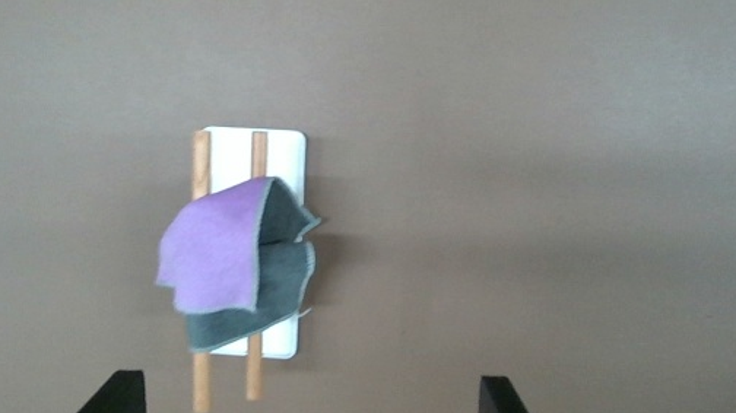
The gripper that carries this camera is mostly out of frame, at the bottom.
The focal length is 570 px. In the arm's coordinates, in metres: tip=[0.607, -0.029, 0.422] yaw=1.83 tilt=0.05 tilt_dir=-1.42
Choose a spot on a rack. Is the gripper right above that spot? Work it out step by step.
Rack: pixel (288, 148)
Where the gripper would land: (361, 218)
Offset right in the image ≈ -0.073 m
Offset up in the image ≈ 0.073 m
Image right, in the arm's axes = (cos(yaw), sin(yaw)) = (cos(1.83), sin(1.83)) = (-0.256, 0.967)
Image up, in the arm's axes = (-sin(yaw), cos(yaw)) = (-0.967, -0.256)
Move = offset right * image right + offset up * image up = -0.073 * (-0.256, 0.967) + 0.073 * (-0.967, -0.256) = (-0.052, -0.089) m
Target = tip + move = (0.607, -0.029) + (-0.052, -0.089) = (0.555, -0.118) m
Distance to move = sqrt((-0.052)^2 + (-0.089)^2) = 0.103 m
Lined up (within 0.02 m)? 0.103 >= 0.02, so no
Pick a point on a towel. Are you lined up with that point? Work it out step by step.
Towel: pixel (230, 259)
Where the gripper would land: (361, 218)
Offset right in the image ≈ -0.101 m
Offset up in the image ≈ -0.014 m
Image right, in the arm's axes = (cos(yaw), sin(yaw)) = (cos(1.83), sin(1.83)) = (-0.256, 0.967)
Image up, in the arm's axes = (-sin(yaw), cos(yaw)) = (-0.967, -0.256)
Move = offset right * image right + offset up * image up = -0.101 * (-0.256, 0.967) + (-0.014) * (-0.967, -0.256) = (0.039, -0.094) m
Target = tip + move = (0.607, -0.029) + (0.039, -0.094) = (0.646, -0.123) m
Distance to move = sqrt(0.039^2 + (-0.094)^2) = 0.102 m
Lined up (within 0.02 m)? 0.102 >= 0.02, so no
